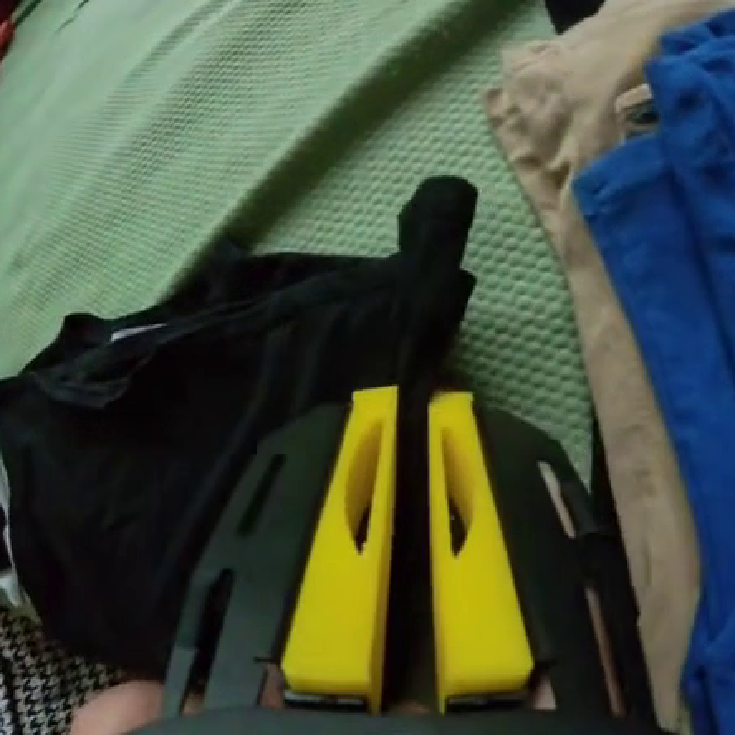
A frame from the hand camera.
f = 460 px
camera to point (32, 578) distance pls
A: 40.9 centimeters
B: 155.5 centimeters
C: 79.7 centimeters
A
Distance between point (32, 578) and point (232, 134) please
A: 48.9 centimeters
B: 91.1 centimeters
A
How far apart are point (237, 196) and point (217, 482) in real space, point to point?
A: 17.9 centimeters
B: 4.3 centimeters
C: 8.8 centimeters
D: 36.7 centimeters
A
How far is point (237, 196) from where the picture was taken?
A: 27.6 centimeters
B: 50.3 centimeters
A
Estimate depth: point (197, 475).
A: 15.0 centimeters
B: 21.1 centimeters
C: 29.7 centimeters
C
